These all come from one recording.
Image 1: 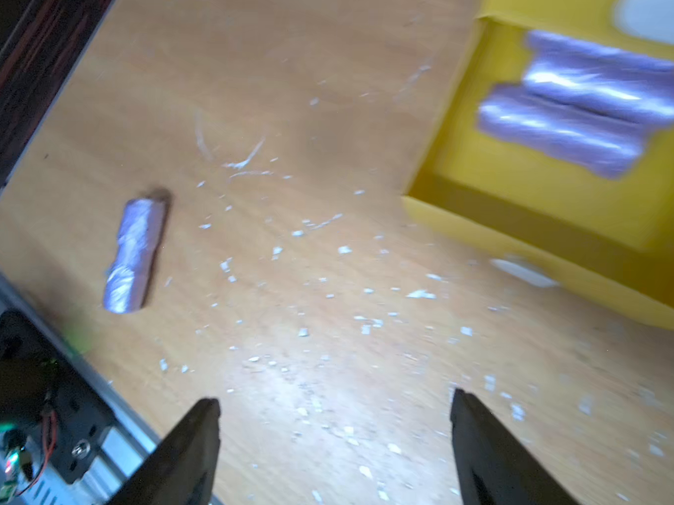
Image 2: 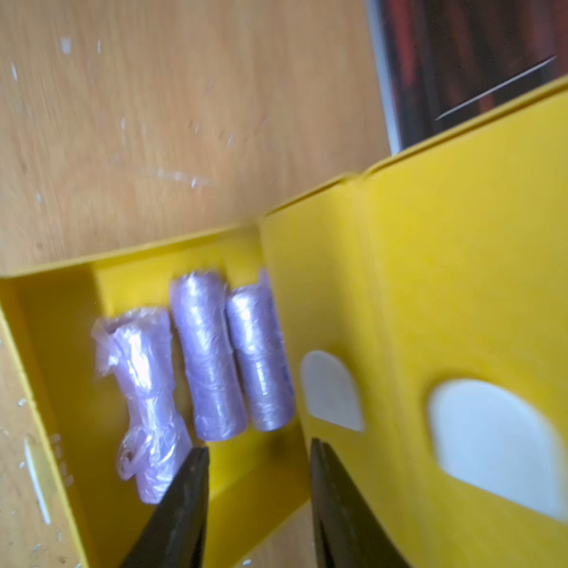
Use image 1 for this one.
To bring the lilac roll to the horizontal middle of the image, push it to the left.
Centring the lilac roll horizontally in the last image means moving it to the right.
